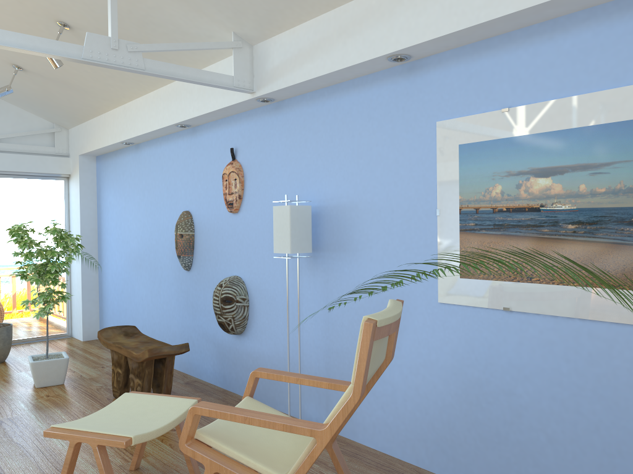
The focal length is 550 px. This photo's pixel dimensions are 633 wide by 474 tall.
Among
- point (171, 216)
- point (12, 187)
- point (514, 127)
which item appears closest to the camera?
point (514, 127)

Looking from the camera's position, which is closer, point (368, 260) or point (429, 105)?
point (429, 105)

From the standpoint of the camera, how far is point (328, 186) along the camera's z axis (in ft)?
11.4

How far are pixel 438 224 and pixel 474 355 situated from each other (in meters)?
0.68

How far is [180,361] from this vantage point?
504cm

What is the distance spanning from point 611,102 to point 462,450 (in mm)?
1772

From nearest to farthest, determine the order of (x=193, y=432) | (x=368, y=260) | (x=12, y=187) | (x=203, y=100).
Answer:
(x=193, y=432) < (x=368, y=260) < (x=203, y=100) < (x=12, y=187)

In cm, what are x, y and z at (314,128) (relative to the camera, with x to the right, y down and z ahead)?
(-1, -71, 356)

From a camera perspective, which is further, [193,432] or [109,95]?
[109,95]

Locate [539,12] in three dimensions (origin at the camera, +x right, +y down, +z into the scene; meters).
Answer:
(0.94, -0.94, 2.30)

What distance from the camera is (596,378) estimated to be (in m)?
2.27

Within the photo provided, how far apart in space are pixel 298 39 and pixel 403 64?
742 millimetres

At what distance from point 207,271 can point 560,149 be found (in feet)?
10.2

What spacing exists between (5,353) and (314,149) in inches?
158

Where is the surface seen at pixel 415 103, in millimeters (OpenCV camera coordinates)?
(532, -715, 2942)

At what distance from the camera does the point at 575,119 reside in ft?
7.55

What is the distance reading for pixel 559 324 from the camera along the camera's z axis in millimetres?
2378

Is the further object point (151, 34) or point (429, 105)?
point (151, 34)

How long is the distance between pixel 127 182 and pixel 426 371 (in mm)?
4165

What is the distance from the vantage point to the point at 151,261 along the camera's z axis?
5.47 metres

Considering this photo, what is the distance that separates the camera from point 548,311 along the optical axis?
7.90 ft

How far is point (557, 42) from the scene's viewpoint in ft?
7.74

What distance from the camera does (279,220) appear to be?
11.3 feet
